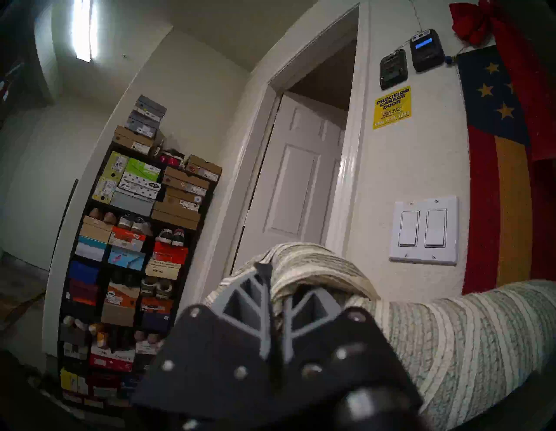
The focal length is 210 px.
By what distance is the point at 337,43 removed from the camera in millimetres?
1007

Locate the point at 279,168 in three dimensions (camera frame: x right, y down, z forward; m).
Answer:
(0.024, -0.285, 1.316)

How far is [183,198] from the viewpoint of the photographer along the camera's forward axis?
138.1 cm

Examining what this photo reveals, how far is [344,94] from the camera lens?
1411 mm

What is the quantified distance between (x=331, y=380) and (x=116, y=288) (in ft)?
4.920

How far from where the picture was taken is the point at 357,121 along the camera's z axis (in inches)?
21.73

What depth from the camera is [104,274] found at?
111.6cm

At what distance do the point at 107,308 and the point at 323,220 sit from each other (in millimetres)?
1408

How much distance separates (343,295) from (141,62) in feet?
10.637

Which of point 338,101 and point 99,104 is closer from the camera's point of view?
point 338,101

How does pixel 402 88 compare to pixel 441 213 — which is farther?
pixel 402 88

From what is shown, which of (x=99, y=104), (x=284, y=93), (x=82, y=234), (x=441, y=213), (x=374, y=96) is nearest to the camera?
(x=441, y=213)

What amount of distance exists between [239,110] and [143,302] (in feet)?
5.340

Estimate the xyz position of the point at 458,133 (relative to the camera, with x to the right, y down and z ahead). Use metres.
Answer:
(0.337, -0.149, 0.335)

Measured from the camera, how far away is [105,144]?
130.2 centimetres

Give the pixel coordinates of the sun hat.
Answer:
[451, 337]

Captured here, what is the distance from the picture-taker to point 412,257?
34.1 cm

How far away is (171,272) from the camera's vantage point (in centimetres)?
130.4
